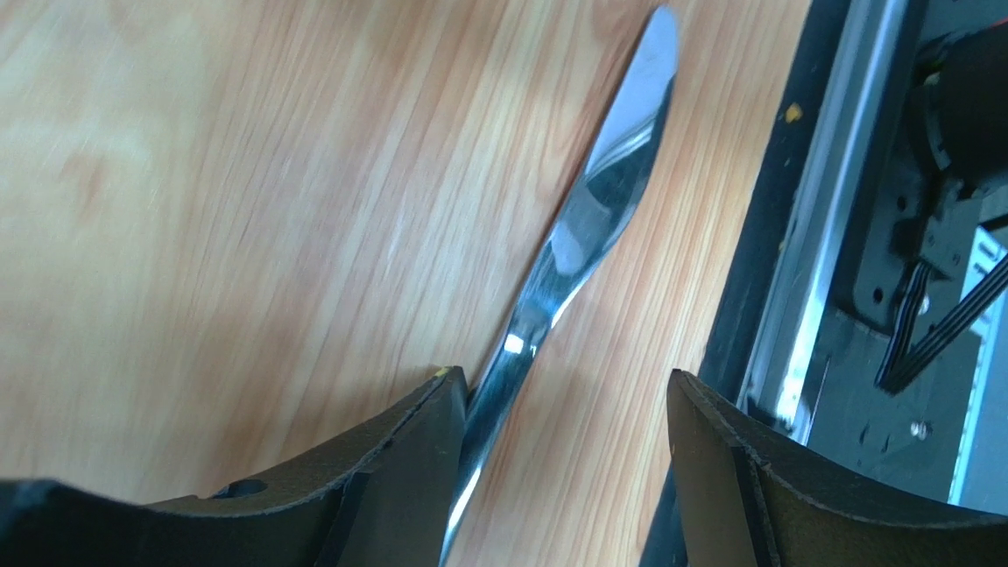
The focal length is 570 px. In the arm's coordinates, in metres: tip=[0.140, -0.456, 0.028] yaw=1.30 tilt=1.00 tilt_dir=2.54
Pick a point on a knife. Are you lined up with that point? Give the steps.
Knife: at (589, 223)
Going straight down, the gripper lands at: (536, 381)
Error right in the image: about 0.015 m
Error up in the image: about 0.048 m
Image right, in the arm's axes = (cos(yaw), sin(yaw)) = (cos(1.30), sin(1.30)) = (0.267, 0.964)
Image up, in the arm's axes = (-sin(yaw), cos(yaw)) = (-0.964, 0.267)
Move = error right * image right + error up * image up = 0.015 * (0.267, 0.964) + 0.048 * (-0.964, 0.267) = (-0.042, 0.027) m
Goal = tip + move = (0.140, -0.456) + (-0.042, 0.027) = (0.098, -0.429) m
Distance to move = sqrt((-0.042)^2 + 0.027^2) = 0.050 m
Lined up (within 0.02 m)? 0.050 >= 0.02, so no
